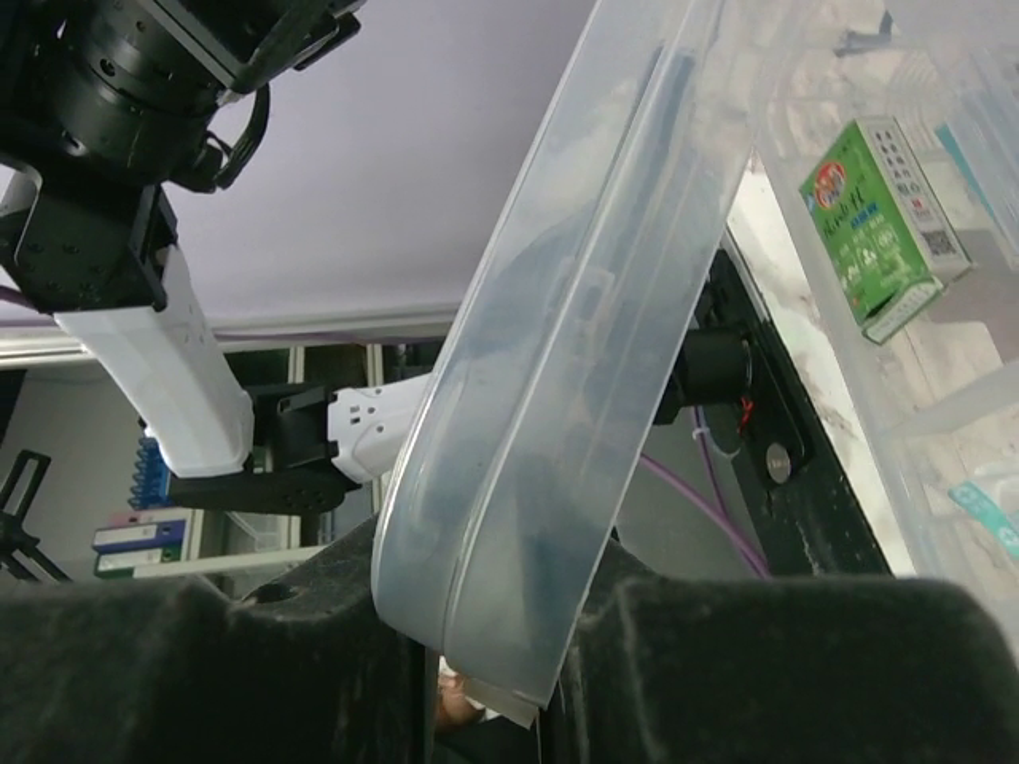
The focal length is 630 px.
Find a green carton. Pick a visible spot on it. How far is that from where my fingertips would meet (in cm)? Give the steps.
Where the fingertips would meet: pixel (483, 461), depth ≈ 14.9 cm
Green carton: pixel (889, 239), depth ≈ 18.3 cm
Forward = object depth − fingertip depth = 18.3 − 14.9 = 3.4 cm
Right of the fingertips ≈ 11.8 cm
Down from the fingertips ≈ -6.1 cm
Straight-line distance = √(forward² + right² + down²) = √(3.4² + 11.8² + (-6.1)²) = 13.7 cm
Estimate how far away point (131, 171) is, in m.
0.264
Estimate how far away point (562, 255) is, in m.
0.070
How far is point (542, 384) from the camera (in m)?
0.068
